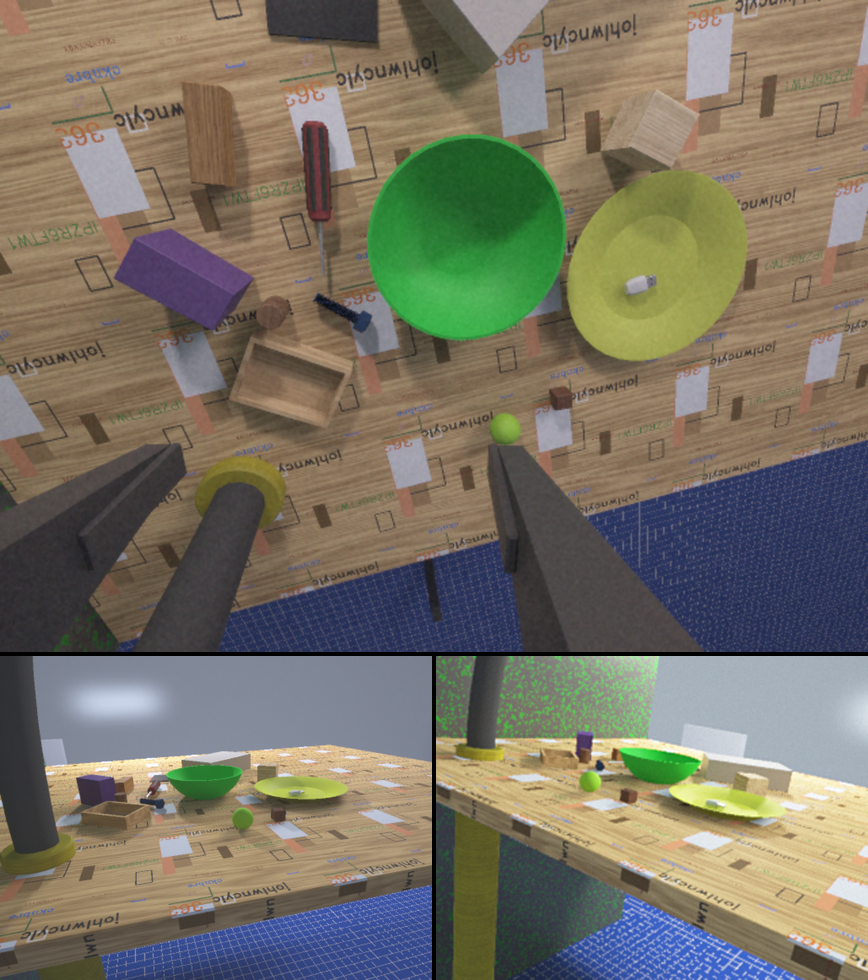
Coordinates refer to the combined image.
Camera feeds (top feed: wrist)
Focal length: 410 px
Tell me how far into the scene the bowl at (467,236) sits, measured from the camera. Report lengths in inches. Digits only. -> 15.5
Tell me how far into the scene the tray at (290,379) sits, measured from the camera. Report lengths in inches. Digits only. -> 16.4
Tell me how far into the scene the block at (183,275) sits, measured from the camera. Report lengths in inches. Digits only. -> 12.4
